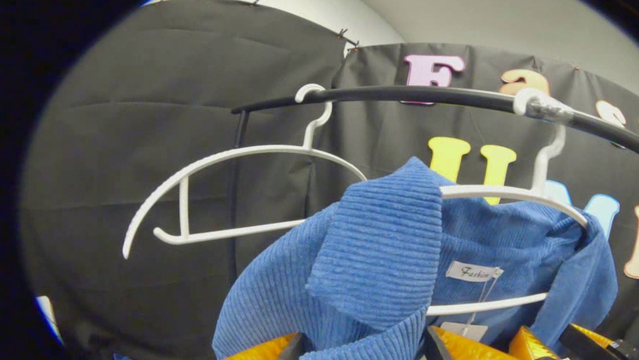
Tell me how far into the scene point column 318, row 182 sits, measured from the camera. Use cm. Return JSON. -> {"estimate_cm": 109.1}
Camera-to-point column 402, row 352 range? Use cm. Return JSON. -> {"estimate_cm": 8.3}
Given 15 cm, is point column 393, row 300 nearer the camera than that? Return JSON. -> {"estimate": true}
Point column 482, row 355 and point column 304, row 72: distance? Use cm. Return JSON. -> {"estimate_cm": 125.1}
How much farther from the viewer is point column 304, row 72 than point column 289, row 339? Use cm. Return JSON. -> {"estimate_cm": 96.1}
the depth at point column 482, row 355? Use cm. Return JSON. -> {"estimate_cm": 5.8}
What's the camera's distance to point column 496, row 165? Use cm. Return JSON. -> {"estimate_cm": 66.0}
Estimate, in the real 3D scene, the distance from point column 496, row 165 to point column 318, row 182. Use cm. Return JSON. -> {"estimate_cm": 77.2}
